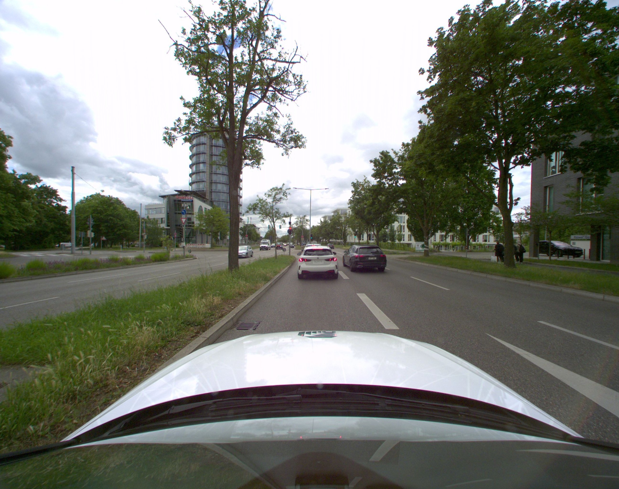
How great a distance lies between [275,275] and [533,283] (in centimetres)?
953

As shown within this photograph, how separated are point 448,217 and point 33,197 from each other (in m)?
51.2

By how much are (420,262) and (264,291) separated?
42.1ft

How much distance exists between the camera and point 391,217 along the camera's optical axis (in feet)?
116

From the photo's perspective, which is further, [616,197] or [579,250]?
[579,250]

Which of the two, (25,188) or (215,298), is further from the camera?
(25,188)

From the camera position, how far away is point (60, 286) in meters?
9.21

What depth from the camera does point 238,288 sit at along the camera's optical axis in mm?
6774

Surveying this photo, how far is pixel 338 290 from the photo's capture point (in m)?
7.54

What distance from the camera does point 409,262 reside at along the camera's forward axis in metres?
18.1

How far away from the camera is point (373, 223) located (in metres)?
34.7

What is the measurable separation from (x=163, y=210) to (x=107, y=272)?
77338 millimetres

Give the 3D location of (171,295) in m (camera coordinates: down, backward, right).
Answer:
(1.21, -5.40, -3.32)

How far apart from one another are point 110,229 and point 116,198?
12.6 m

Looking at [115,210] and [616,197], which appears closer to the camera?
[616,197]

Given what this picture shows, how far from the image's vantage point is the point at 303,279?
9981 millimetres

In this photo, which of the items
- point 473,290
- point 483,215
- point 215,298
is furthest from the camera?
point 483,215

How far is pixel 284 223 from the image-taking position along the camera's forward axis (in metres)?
18.7

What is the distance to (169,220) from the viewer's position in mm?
65766

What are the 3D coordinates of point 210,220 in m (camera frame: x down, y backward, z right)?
(-5.30, -55.11, -24.69)

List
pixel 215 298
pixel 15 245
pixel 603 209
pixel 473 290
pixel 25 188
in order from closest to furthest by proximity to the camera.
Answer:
1. pixel 215 298
2. pixel 473 290
3. pixel 603 209
4. pixel 25 188
5. pixel 15 245

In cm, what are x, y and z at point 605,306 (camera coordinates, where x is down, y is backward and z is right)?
(146, -540, 679)

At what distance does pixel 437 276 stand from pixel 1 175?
3487cm
